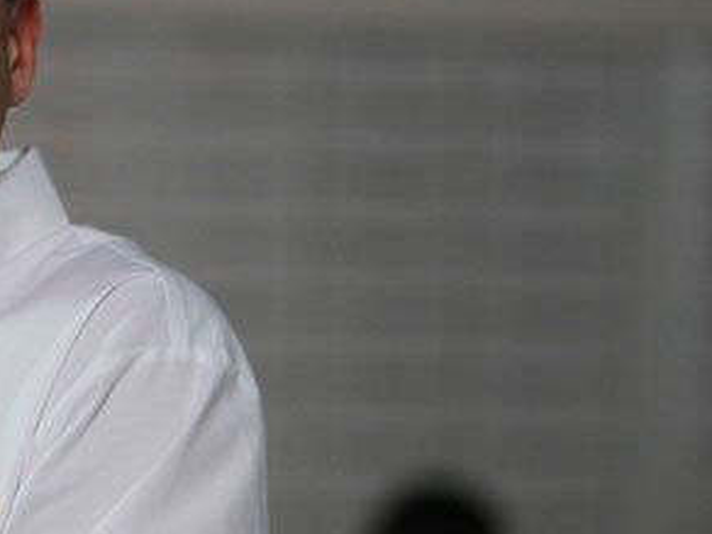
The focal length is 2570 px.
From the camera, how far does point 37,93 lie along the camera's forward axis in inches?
207

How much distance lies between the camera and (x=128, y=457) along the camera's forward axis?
1.33 m

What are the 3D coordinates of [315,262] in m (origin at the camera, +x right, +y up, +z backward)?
(-0.08, 0.01, -5.44)

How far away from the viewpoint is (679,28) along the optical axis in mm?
5687

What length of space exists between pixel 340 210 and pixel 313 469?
1.81 feet

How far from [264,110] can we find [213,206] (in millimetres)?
232

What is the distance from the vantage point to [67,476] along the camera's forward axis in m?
1.34

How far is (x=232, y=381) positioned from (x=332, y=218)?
161 inches

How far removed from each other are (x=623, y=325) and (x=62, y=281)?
4.20 m

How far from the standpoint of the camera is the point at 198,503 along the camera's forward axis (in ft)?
4.31

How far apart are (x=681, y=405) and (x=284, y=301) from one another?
898 mm

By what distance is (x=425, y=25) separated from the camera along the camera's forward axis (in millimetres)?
5532

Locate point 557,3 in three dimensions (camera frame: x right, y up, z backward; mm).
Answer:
(428, 564, -5613)

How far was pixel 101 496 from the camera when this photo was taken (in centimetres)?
132

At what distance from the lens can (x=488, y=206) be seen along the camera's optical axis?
5.55 meters

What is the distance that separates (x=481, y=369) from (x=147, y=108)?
91 centimetres

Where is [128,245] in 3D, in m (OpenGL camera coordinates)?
(-0.14, 0.01, -1.53)

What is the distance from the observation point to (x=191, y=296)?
56.5 inches
